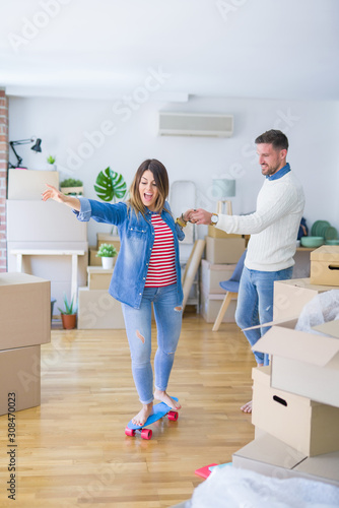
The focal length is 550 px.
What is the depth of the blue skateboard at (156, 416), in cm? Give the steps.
Endpoints: (127, 436), (171, 407)
Actual size ≈ 26.3 cm
Size in the image = sqrt((171 - 127)^2 + (436 - 407)^2) = 53 px
Distance = focal length * actual size / size in the image = 550 * 26.3 / 53 = 272.9 cm
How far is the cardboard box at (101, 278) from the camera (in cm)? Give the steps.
Endpoints: (87, 271), (113, 271)
Actual size ≈ 24.8 cm
Size in the image = 113 - 87 = 26 px
Distance = focal length * actual size / size in the image = 550 * 24.8 / 26 = 524.6 cm
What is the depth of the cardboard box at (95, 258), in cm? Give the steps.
Endpoints: (95, 246), (95, 266)
Actual size ≈ 20.2 cm
Size in the image = 266 - 246 = 20 px
Distance = focal length * actual size / size in the image = 550 * 20.2 / 20 = 555.5 cm
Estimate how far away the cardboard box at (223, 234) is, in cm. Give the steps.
Endpoints: (208, 226), (242, 237)
Actual size ≈ 36.3 cm
Size in the image = sqrt((242 - 208)^2 + (237 - 226)^2) = 36 px
Distance = focal length * actual size / size in the image = 550 * 36.3 / 36 = 554.6 cm
